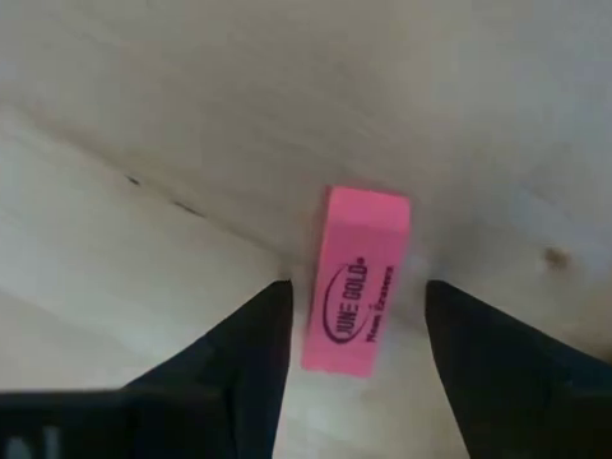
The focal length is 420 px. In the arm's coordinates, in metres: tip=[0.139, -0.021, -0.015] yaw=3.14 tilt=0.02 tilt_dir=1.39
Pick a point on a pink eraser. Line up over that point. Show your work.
Pink eraser: pixel (357, 283)
Where the gripper would land: (366, 298)
Error right in the picture ≈ -0.003 m
Error up in the picture ≈ 0.008 m
Picture right, in the arm's axes = (cos(yaw), sin(yaw)) = (cos(3.14), sin(3.14)) = (-1.000, 0.002)
Picture up, in the arm's axes = (-sin(yaw), cos(yaw)) = (-0.002, -1.000)
Move = error right × picture right + error up × picture up = -0.003 × (-1.000, 0.002) + 0.008 × (-0.002, -1.000) = (0.003, -0.008) m
Goal = tip + move = (0.139, -0.021) + (0.003, -0.008) = (0.142, -0.029) m
Distance to move = √(0.003² + (-0.008)²) = 0.009 m
Lined up to begin with (within 0.02 m)? 0.009 < 0.02, so yes
